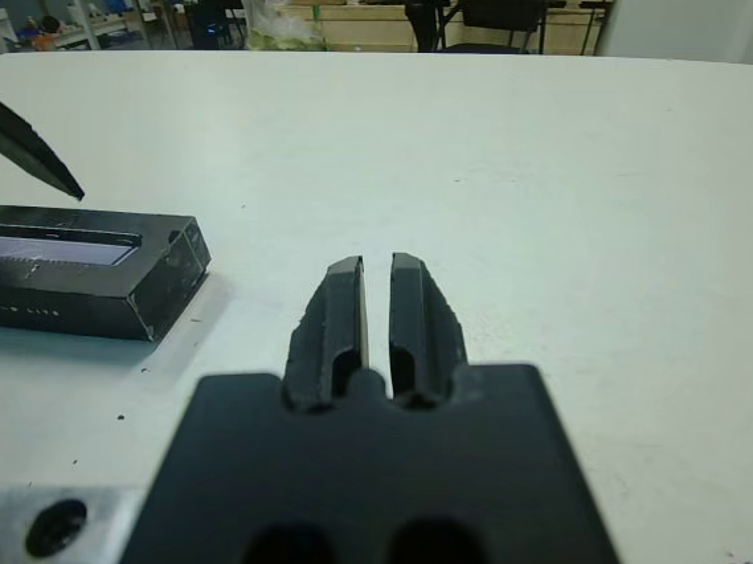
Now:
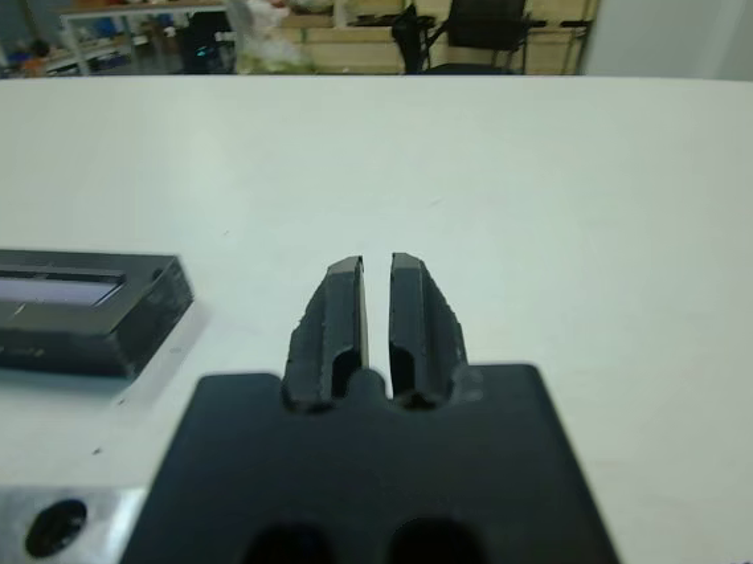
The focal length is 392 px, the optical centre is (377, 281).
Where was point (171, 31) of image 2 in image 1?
[180, 7]
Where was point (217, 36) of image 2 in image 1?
[227, 13]
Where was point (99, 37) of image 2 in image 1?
[109, 13]
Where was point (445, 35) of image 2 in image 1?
[460, 14]
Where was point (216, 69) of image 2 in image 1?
[226, 46]
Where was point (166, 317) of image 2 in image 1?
[184, 280]
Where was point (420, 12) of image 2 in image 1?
out of view
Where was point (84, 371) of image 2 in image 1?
[102, 335]
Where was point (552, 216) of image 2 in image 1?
[577, 193]
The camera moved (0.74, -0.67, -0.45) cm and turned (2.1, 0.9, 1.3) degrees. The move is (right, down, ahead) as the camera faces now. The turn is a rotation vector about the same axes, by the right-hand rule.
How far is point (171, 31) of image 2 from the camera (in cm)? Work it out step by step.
Match in image 1: (180, 7)
Lens distortion: small
Corrected for the turn = (180, 7) rotated by (-2.1, -0.9, -1.3) degrees = (171, 30)
Shift in y = 30 - 31 = -1 px, too small to triangulate
Estimated depth ≈ 366.9 cm
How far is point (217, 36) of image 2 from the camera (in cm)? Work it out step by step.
Match in image 1: (227, 13)
Lens distortion: small
Corrected for the turn = (227, 13) rotated by (-2.1, -0.9, -1.3) degrees = (218, 35)
Shift in x = 218 - 217 = 1 px, too small to triangulate
Estimated depth ≈ 334.1 cm
